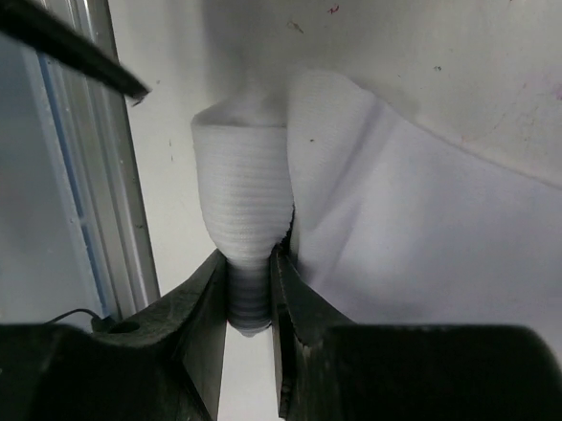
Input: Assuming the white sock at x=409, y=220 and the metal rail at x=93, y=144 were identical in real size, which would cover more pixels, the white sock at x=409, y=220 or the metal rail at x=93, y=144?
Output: the white sock
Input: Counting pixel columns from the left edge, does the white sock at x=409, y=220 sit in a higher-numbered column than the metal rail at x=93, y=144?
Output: yes
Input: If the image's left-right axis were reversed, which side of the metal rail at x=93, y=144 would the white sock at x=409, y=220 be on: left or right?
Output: left
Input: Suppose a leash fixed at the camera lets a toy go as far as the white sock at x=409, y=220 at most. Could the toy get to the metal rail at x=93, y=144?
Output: no
